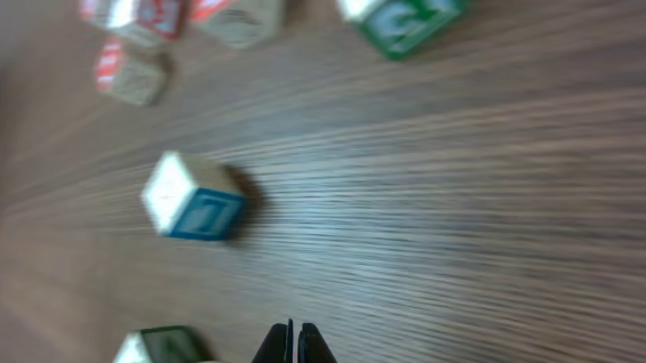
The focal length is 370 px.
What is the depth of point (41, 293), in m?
0.35
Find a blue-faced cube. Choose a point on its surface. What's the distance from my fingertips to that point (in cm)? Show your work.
Where the fingertips would meet: at (293, 340), depth ≈ 9.5 cm
Blue-faced cube: at (192, 199), depth ≈ 16.1 cm
Ahead = object depth - fingertip depth = 16.1 - 9.5 = 6.6 cm
Right of the fingertips ≈ -4.4 cm
Down from the fingertips ≈ -3.7 cm
Distance = sqrt(ahead^2 + right^2 + down^2) = sqrt(6.6^2 + (-4.4)^2 + (-3.7)^2) = 8.8 cm
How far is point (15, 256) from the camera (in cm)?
42.2
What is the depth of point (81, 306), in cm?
28.6
